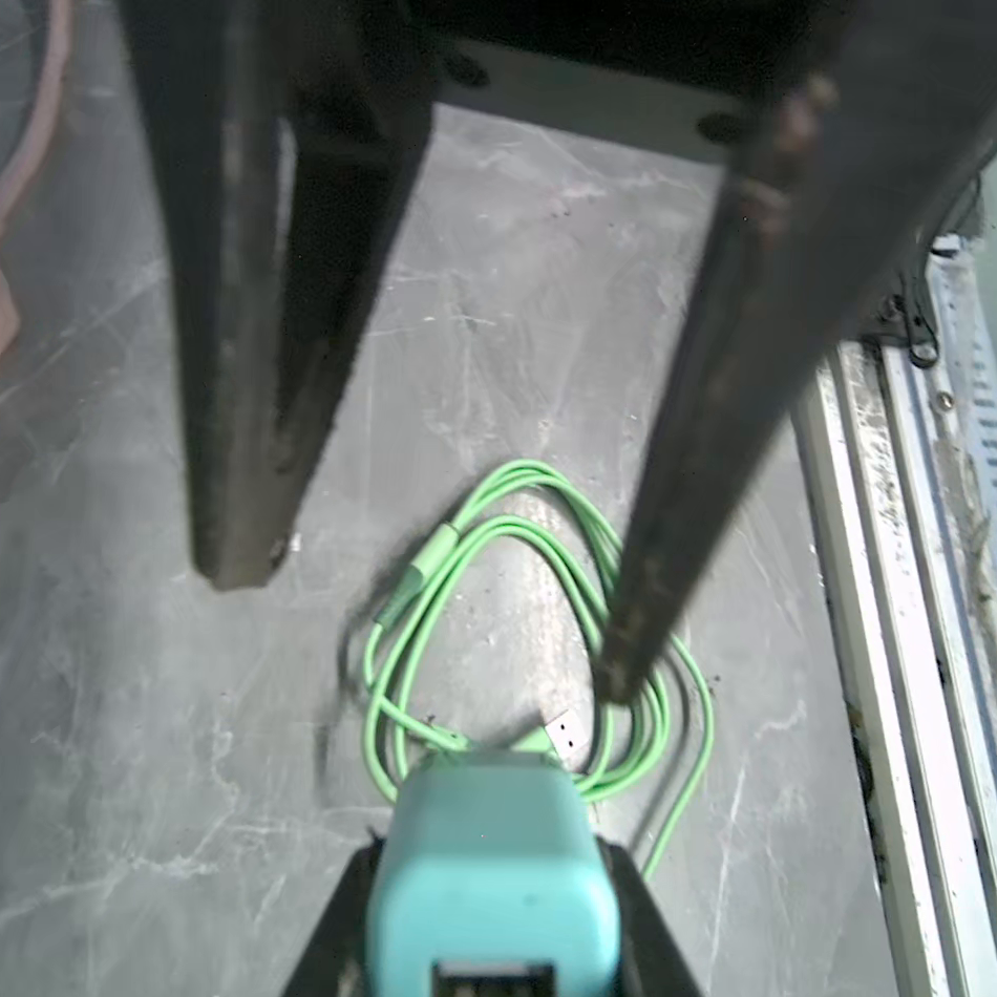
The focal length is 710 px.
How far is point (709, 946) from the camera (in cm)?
25.2
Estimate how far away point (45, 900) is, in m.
0.192
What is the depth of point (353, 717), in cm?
23.1
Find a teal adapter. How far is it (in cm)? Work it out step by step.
Position in the image: (492, 944)
Opposite edges: (367, 929), (619, 929)
Apparent size = 619 - 367 = 252 px
Real size ≈ 2.5 cm
Distance from the camera = focal length * real size / apparent size = 710 * 2.5 / 252 = 7.0 cm
